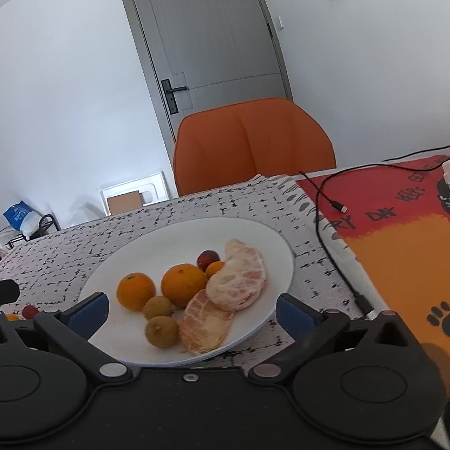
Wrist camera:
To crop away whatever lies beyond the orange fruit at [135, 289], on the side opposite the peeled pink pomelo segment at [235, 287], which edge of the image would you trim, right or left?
left
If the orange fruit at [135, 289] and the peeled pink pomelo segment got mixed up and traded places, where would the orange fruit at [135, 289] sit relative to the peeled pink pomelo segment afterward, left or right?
right
